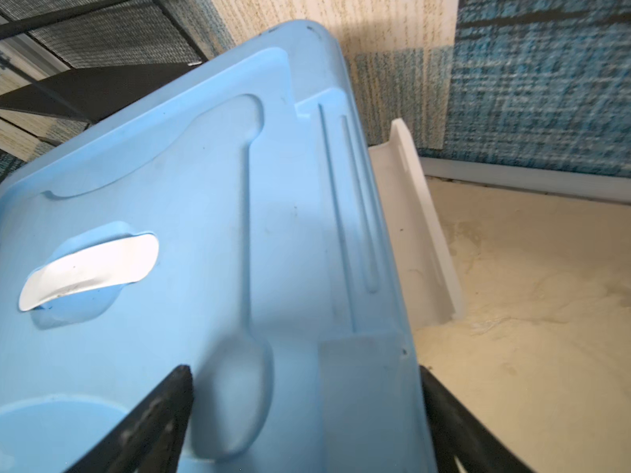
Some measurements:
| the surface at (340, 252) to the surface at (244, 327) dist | 4 centimeters |
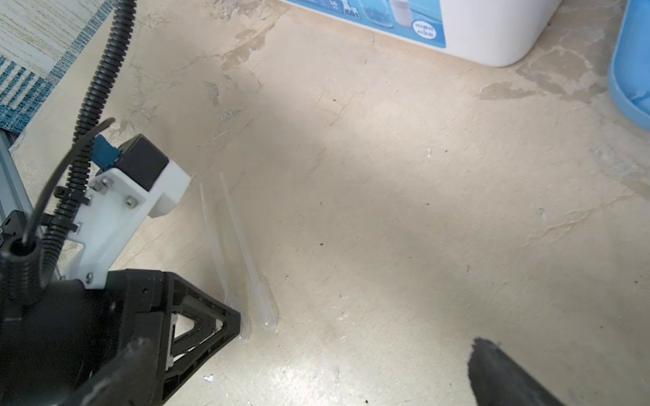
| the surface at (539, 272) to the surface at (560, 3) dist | 18 centimeters |
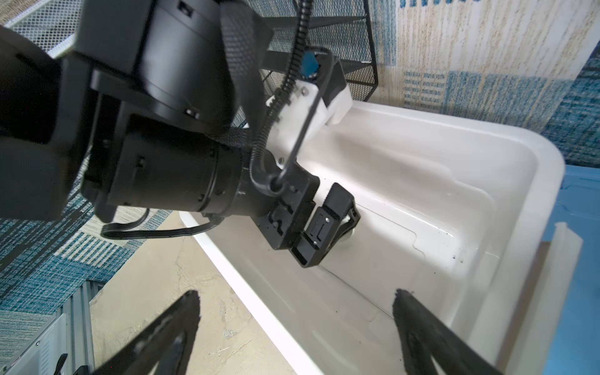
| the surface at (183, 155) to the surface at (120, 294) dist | 56 centimeters |
